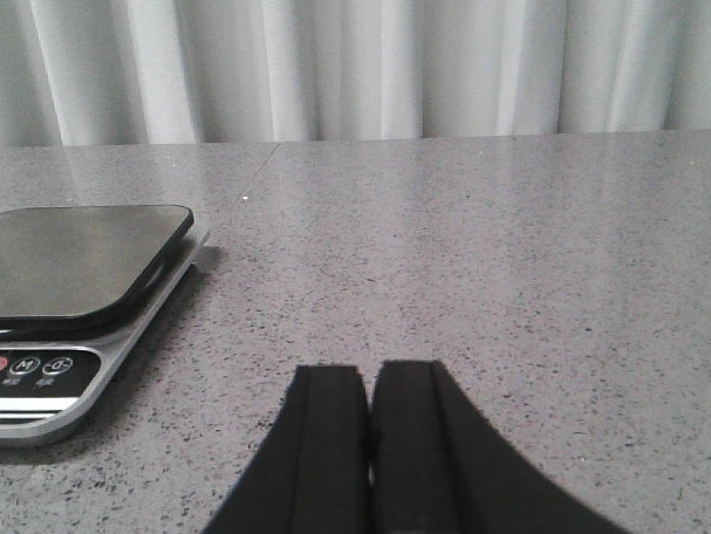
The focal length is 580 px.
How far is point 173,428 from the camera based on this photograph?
0.251 metres

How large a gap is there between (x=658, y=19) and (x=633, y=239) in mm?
346

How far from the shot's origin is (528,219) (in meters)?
0.444

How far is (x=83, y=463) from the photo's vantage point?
236mm

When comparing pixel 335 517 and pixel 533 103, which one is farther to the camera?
pixel 533 103

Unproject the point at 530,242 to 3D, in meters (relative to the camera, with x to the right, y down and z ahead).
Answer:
(0.123, -0.017, 0.407)

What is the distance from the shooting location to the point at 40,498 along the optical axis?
220 millimetres

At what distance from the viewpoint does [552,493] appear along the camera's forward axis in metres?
0.070

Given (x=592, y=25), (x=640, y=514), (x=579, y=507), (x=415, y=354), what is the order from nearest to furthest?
1. (x=579, y=507)
2. (x=640, y=514)
3. (x=415, y=354)
4. (x=592, y=25)

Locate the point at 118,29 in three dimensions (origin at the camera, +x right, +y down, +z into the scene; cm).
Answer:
(-27.8, -27.8, 67.5)

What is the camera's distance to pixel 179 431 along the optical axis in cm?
25.0

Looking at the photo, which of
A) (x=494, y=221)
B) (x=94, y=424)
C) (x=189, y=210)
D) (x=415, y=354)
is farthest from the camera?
(x=494, y=221)

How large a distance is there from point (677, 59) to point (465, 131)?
244mm

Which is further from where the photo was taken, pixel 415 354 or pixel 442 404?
pixel 415 354

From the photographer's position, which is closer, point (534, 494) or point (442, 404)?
point (534, 494)

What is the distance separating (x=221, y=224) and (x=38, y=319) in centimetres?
20.1

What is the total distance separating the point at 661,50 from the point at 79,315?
64.1 cm

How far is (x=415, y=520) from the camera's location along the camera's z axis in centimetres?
7.2

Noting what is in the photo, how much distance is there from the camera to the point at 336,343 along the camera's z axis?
302mm

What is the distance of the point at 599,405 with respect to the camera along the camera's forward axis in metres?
0.255

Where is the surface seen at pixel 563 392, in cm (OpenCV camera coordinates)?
(9.4, 5.7, 26.3)

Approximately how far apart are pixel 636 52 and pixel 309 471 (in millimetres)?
686

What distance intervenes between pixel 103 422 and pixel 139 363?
42 mm
